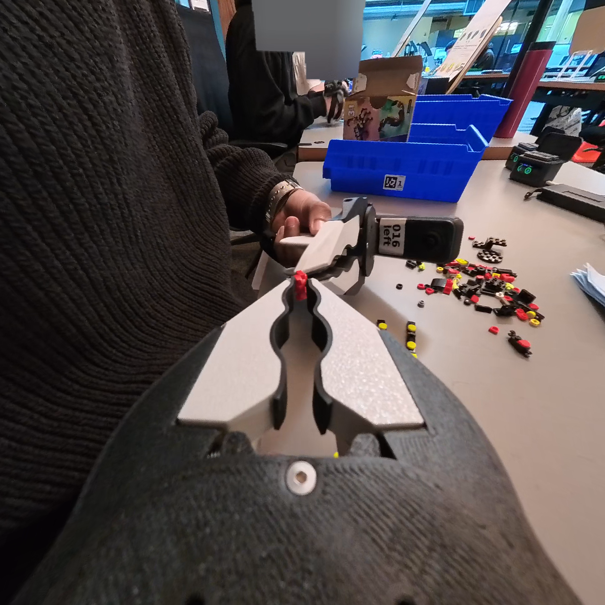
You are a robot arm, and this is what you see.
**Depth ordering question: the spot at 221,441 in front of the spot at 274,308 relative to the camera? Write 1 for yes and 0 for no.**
1

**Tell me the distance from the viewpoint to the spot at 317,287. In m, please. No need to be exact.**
0.12

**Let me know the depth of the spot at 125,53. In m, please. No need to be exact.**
0.15

